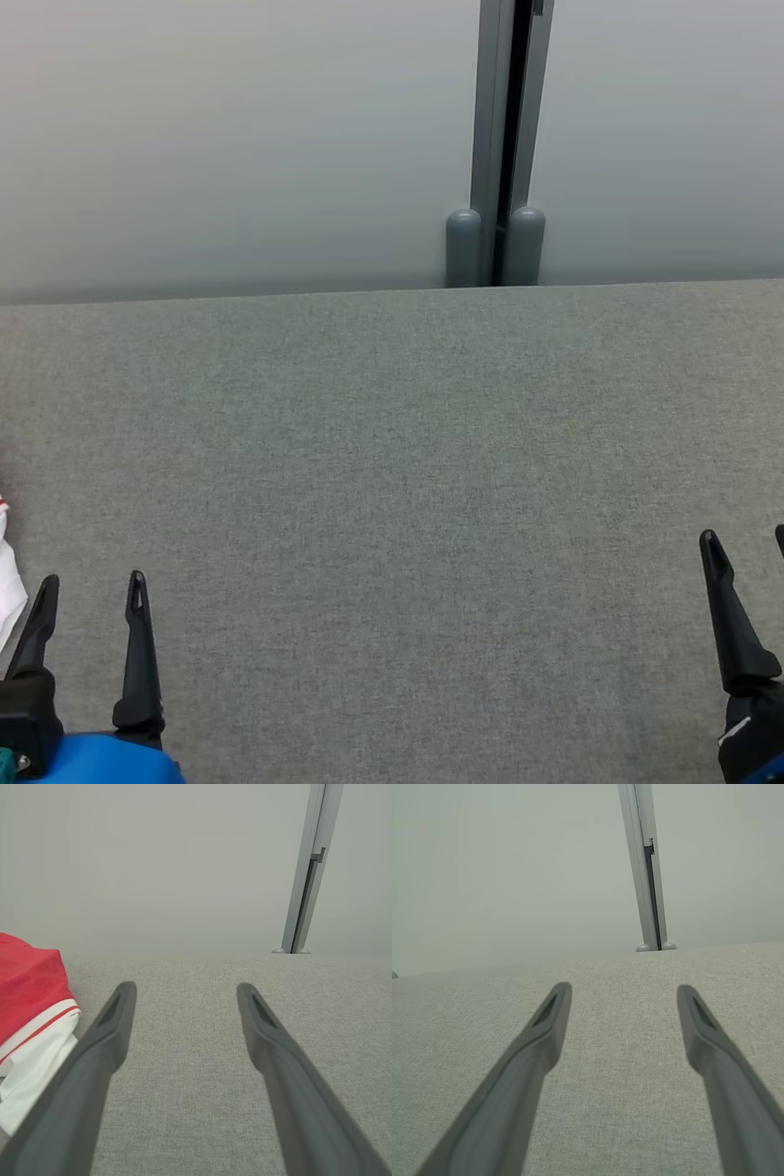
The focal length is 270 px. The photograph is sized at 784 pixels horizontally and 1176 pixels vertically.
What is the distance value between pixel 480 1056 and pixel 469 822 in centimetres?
64.1

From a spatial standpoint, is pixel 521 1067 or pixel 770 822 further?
pixel 770 822

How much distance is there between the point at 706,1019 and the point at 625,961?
332 mm

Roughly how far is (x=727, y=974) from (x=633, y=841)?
1.403 ft

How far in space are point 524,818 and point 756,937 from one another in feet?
2.069

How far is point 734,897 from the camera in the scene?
1.901 feet

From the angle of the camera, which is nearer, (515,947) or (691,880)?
(691,880)

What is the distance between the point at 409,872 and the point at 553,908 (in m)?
0.444

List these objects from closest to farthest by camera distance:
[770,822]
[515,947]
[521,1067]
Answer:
[521,1067]
[770,822]
[515,947]

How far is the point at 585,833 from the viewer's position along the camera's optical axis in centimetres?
61.5

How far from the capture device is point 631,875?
634 millimetres

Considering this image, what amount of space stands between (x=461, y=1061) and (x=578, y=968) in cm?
20.4

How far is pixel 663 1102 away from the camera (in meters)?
0.192

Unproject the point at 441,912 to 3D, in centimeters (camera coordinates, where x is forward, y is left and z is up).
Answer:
(87.4, 44.3, 20.6)

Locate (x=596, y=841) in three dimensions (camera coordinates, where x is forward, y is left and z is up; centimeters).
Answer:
(61.6, -2.1, 32.4)

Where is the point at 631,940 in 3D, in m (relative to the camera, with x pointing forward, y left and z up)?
(0.724, -0.121, 0.111)

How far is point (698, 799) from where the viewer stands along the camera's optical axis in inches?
19.92

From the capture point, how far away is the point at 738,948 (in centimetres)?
37.3

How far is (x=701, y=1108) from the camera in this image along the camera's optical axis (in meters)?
0.179

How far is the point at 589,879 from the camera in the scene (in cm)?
67.1

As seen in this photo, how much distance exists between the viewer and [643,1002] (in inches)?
11.76

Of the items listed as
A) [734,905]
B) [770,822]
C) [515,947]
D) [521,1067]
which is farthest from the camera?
[515,947]

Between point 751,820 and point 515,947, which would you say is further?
point 515,947
